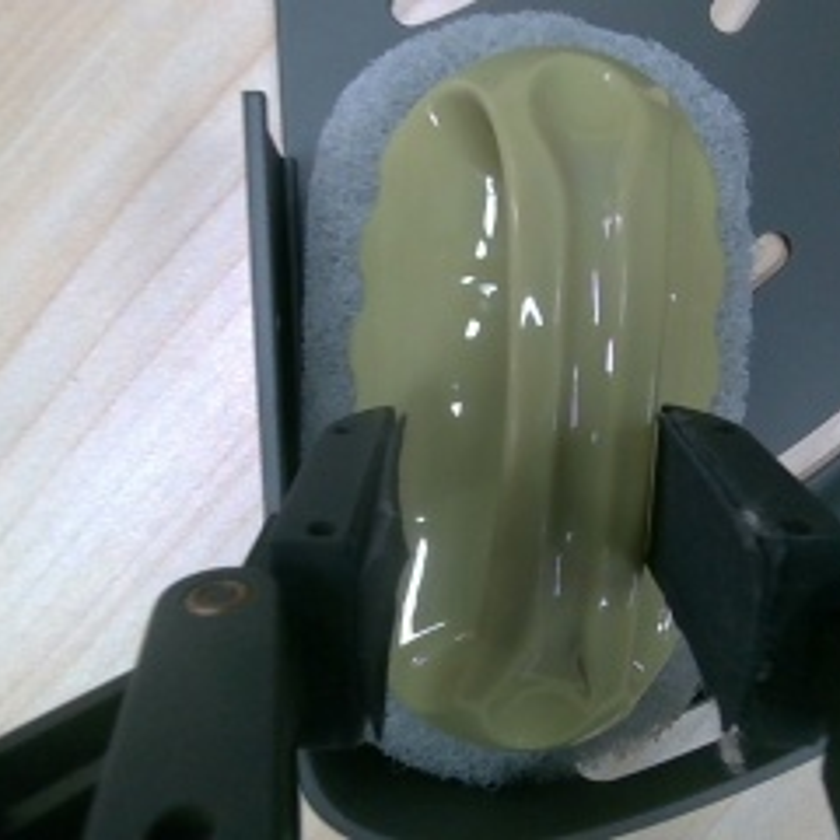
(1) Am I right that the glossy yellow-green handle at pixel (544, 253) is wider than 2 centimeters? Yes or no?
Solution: yes
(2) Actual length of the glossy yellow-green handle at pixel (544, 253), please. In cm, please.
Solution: 9.8 centimeters or so.
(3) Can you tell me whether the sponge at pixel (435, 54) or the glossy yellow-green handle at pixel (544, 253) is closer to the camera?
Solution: The glossy yellow-green handle sits closer.
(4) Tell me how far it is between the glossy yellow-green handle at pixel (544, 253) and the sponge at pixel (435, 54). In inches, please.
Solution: About 2.2 inches.
